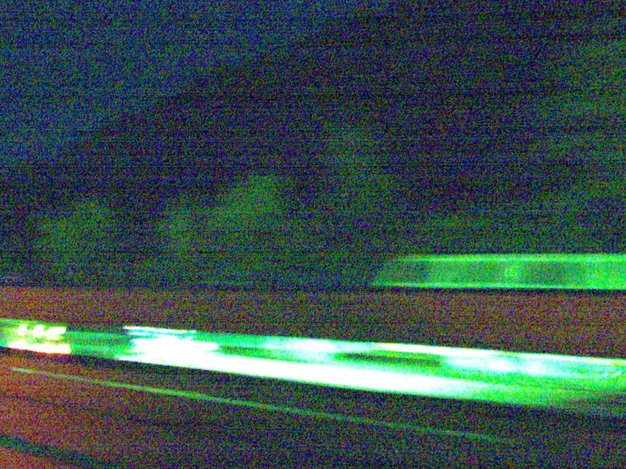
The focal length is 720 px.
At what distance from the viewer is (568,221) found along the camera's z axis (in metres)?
26.0

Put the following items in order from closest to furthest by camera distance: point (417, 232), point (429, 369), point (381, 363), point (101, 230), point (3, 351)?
point (381, 363) < point (429, 369) < point (3, 351) < point (417, 232) < point (101, 230)

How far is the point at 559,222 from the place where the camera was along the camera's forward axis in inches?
1053

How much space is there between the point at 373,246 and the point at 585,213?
23.1 ft

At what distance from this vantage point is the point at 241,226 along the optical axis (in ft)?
102

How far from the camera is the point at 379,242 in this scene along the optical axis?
28626 millimetres

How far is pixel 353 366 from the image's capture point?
2276mm

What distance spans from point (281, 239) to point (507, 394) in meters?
31.1

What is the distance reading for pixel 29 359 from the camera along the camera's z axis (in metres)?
10.4

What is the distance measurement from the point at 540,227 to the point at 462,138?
192ft

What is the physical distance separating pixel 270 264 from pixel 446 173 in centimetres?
5704

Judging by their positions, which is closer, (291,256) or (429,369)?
(429,369)

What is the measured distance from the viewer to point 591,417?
1.87 m

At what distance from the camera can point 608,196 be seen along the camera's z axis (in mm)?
26228

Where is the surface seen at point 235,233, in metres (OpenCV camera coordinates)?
(-3.71, -0.04, 34.03)

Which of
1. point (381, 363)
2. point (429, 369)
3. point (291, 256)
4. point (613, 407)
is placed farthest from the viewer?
point (291, 256)

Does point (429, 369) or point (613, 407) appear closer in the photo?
point (613, 407)

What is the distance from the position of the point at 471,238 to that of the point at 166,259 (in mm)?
15210

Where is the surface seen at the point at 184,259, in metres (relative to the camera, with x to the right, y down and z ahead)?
(-6.14, 1.16, 34.09)

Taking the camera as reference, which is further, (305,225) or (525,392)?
(305,225)

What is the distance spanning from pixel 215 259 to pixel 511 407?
31.0 metres

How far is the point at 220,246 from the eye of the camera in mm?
33121

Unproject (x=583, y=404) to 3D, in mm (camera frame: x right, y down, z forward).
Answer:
(643, 410, 1941)
